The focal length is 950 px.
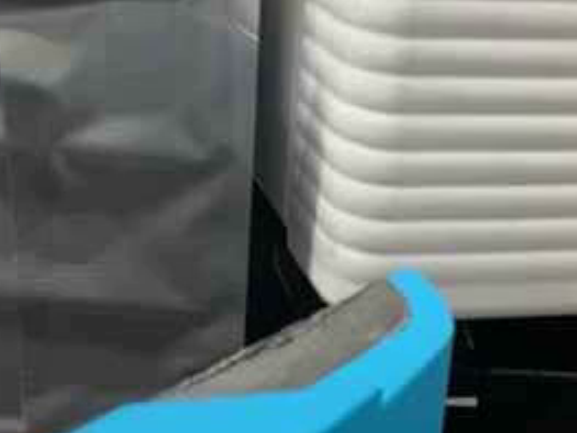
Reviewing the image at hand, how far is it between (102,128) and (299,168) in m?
0.047

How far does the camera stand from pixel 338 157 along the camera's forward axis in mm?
199

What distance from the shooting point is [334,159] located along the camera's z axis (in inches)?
7.88

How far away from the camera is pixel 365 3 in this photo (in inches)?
7.25

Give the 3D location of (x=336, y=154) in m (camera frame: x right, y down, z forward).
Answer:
(0.010, -0.013, 0.199)

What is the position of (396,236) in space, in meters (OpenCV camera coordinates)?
(0.023, 0.004, 0.200)

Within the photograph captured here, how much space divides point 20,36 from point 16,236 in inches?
1.83

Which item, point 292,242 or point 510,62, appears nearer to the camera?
point 510,62

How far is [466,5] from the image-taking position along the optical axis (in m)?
0.182

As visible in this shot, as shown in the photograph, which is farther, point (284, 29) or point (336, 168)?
point (284, 29)

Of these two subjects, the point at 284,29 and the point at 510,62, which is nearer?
the point at 510,62

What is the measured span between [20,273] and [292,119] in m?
0.071

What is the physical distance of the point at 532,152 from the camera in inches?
7.76

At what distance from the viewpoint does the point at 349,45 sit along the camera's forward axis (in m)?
0.190

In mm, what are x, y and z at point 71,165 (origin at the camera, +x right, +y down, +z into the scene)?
(-47, -11, 205)

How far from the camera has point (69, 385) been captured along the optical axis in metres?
0.229

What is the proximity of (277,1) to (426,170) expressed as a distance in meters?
0.070

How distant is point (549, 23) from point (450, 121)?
2.7cm

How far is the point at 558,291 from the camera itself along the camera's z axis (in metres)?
0.211

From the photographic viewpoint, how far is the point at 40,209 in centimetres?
20.9
